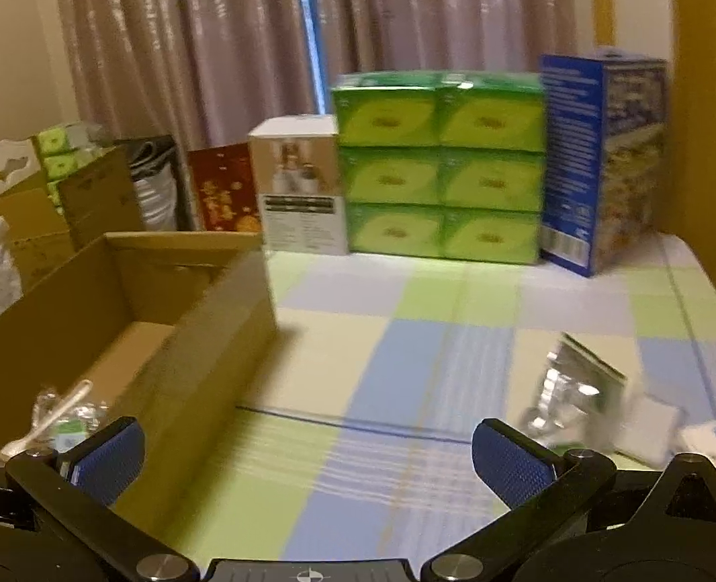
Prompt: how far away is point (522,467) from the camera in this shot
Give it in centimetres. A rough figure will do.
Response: 10 centimeters

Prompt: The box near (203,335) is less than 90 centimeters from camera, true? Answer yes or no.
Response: Yes

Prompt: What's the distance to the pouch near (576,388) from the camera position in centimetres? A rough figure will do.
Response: 38 centimeters

